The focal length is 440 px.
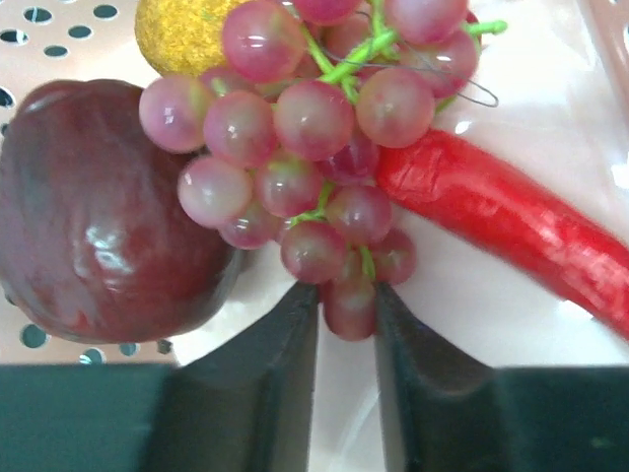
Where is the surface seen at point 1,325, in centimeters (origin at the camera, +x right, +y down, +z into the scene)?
(-9.8, 2.8, 14.6)

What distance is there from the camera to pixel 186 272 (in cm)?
12.5

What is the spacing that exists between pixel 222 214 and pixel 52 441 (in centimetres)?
8.5

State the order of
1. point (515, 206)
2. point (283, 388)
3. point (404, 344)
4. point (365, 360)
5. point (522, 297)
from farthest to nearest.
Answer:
point (365, 360) > point (522, 297) > point (515, 206) > point (404, 344) > point (283, 388)

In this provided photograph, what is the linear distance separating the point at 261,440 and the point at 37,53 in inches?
6.96

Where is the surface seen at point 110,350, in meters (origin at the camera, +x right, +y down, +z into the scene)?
(-0.076, 0.043, 0.171)

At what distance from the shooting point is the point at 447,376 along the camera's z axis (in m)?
0.070

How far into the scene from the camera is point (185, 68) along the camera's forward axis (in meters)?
0.126

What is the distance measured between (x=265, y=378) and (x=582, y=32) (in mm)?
126

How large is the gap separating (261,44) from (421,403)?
0.277 ft

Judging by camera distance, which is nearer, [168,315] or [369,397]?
[168,315]

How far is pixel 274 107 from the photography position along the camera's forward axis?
0.106 metres

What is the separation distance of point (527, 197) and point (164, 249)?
9.8 cm

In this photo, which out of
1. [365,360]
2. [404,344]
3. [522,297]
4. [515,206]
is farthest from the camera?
[365,360]

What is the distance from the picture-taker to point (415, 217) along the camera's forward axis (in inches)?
5.69

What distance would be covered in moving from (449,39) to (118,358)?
15.9 centimetres

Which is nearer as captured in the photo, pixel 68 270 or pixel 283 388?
pixel 283 388

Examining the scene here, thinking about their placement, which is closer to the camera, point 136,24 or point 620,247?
point 620,247

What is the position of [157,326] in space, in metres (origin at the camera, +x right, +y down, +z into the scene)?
(-0.045, 0.026, 0.131)

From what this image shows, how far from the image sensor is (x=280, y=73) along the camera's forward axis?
0.343 ft

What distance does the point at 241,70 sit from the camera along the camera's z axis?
4.10 inches

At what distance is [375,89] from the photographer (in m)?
0.104

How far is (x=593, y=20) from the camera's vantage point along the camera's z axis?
0.116m
